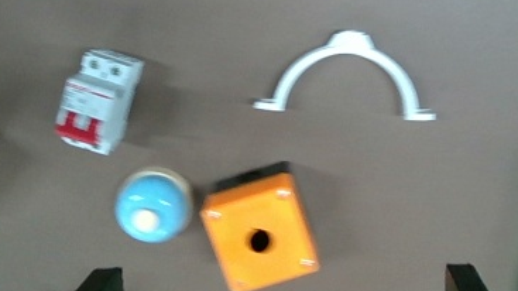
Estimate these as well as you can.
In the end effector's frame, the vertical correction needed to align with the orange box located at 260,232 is 10.2 cm down.
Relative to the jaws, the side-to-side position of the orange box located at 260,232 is 3.7 cm to the left.
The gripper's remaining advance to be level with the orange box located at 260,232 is 27.8 cm.
